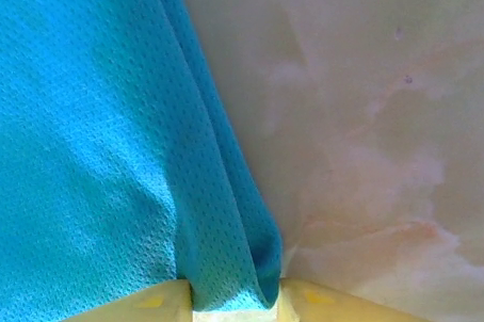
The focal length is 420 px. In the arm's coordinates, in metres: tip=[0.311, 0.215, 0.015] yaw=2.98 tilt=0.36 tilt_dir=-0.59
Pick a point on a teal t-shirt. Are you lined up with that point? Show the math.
Teal t-shirt: at (22, 114)
Spot straight below the gripper: (234, 297)
Error right in the image ~ -0.047 m
Error up in the image ~ 0.041 m
Image right, in the arm's axes = (cos(yaw), sin(yaw)) = (cos(2.98), sin(2.98)) = (-0.987, 0.161)
Image up, in the arm's axes = (-sin(yaw), cos(yaw)) = (-0.161, -0.987)
Move = error right * image right + error up * image up = -0.047 * (-0.987, 0.161) + 0.041 * (-0.161, -0.987) = (0.040, -0.048) m
Goal = tip + move = (0.311, 0.215) + (0.040, -0.048) = (0.351, 0.167) m
Length of the move = sqrt(0.040**2 + (-0.048)**2) = 0.062 m
Lined up (within 0.02 m)? 0.062 >= 0.02, so no
